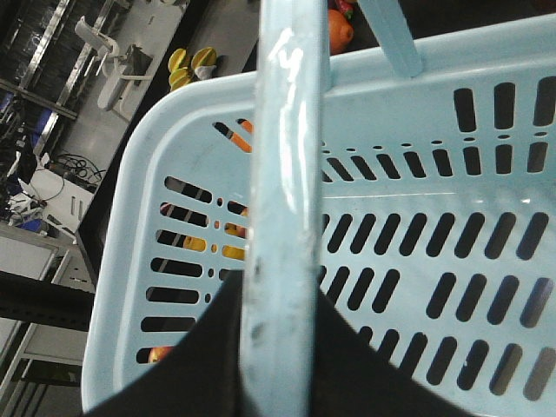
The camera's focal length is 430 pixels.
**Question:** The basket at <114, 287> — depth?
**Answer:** 22.7 cm

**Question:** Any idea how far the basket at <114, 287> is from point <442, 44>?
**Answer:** 19.5 cm

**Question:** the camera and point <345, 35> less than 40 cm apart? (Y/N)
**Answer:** N

